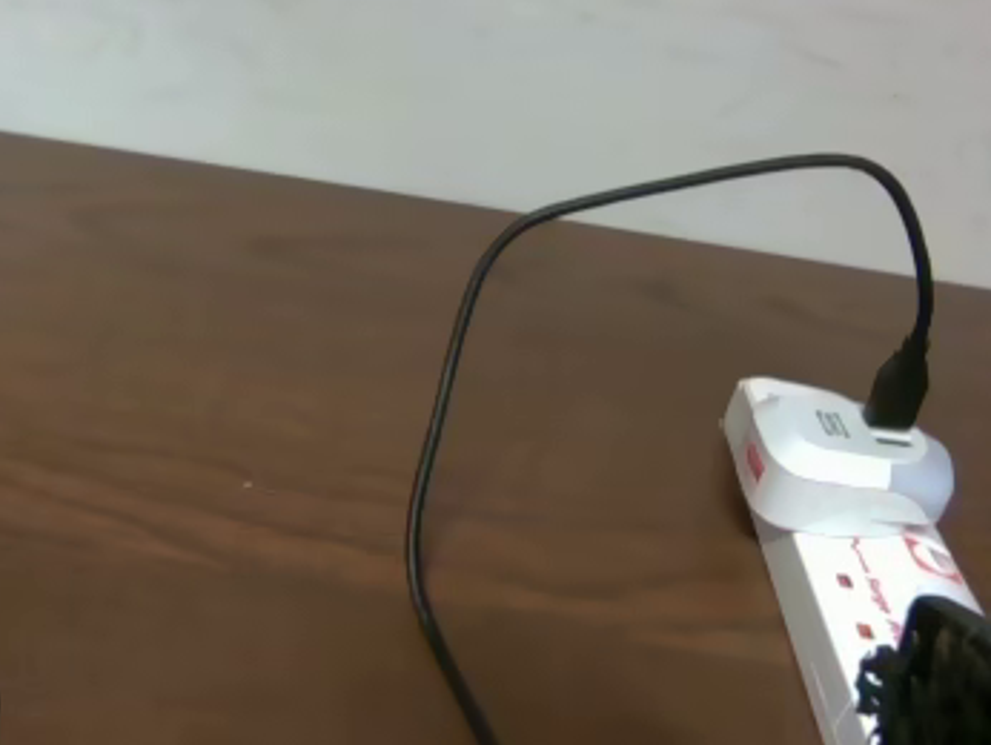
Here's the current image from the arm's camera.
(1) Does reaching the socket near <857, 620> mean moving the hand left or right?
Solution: right
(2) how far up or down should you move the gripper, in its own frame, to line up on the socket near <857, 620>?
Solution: down: 13.3 centimeters
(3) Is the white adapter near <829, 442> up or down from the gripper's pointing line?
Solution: down
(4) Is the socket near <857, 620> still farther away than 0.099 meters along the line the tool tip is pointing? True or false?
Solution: true
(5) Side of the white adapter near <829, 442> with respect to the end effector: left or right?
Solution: right
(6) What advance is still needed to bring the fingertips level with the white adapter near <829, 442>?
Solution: 21.9 centimeters
